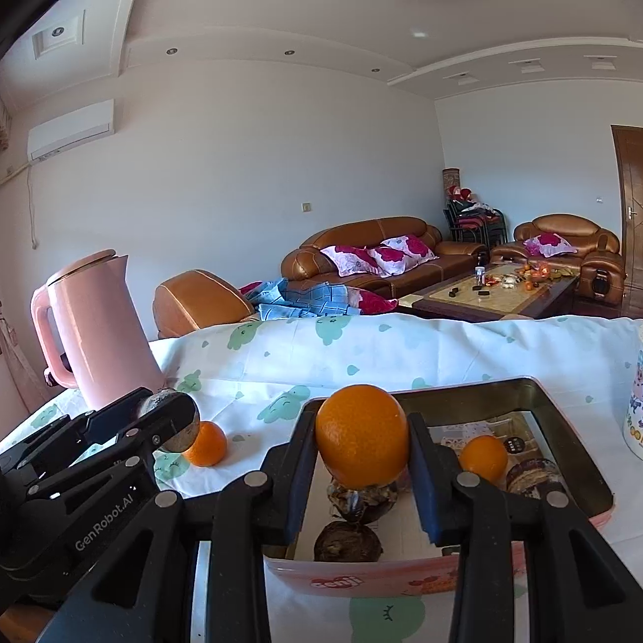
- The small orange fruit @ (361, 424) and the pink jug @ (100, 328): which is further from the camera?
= pink jug
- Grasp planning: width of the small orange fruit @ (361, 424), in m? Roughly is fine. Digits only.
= 0.03
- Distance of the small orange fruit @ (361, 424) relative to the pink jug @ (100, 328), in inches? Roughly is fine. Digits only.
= 15
